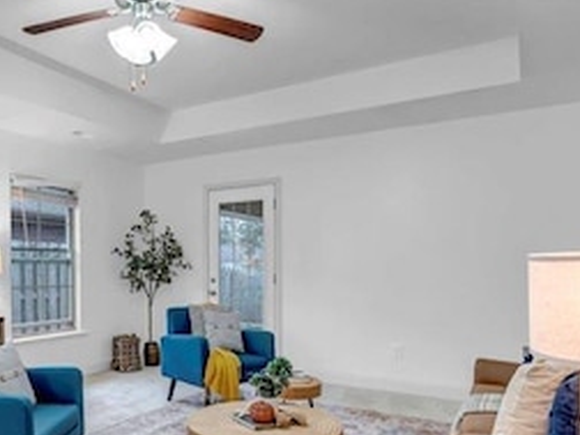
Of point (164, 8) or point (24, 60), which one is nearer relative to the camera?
point (164, 8)

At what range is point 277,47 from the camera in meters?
4.19

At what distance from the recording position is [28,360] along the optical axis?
4.88 meters

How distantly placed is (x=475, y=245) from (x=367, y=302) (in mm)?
1039

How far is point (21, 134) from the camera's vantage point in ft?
16.3

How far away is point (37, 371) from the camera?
2.86 meters

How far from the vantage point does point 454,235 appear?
5326 mm

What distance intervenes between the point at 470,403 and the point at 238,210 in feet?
11.0

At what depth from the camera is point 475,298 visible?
17.1 feet

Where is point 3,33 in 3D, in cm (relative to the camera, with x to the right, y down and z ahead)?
(-187, -119, 347)

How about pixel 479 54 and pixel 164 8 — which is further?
pixel 479 54

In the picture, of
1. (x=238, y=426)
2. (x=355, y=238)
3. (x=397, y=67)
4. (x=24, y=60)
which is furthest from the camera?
(x=355, y=238)

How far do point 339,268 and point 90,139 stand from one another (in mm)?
2720

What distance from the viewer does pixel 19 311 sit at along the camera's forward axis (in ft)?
16.4

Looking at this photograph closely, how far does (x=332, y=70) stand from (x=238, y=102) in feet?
3.25

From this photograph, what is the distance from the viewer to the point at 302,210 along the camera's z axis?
584 centimetres

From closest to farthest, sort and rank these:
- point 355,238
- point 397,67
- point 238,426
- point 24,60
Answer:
point 238,426, point 24,60, point 397,67, point 355,238

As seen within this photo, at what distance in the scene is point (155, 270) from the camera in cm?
622

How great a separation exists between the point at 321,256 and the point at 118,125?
91.6 inches

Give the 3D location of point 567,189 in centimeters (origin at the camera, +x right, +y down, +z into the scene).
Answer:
(206, -17, 508)

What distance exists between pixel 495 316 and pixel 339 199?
1688mm

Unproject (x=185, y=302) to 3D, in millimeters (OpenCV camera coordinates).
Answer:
(-1237, 983, 6282)

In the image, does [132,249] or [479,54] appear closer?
[479,54]
